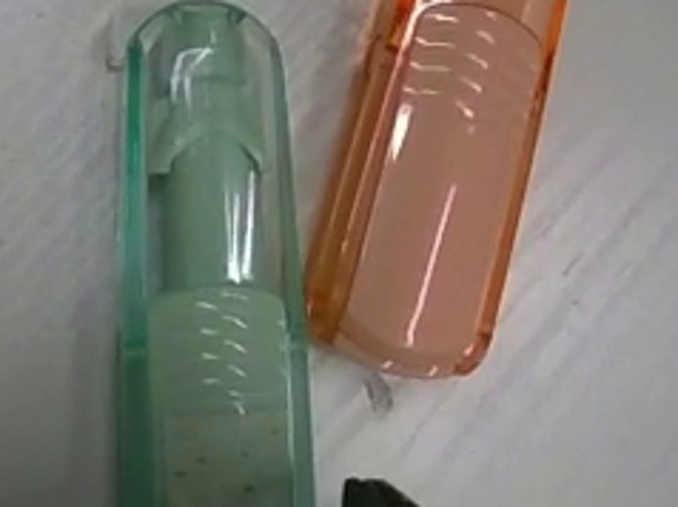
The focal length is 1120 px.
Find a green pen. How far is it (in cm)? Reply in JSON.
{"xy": [215, 428], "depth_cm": 14.6}
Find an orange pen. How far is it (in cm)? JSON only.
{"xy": [431, 172], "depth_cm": 14.8}
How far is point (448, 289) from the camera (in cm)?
15.0
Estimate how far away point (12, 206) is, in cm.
15.0
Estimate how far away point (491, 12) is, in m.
0.146
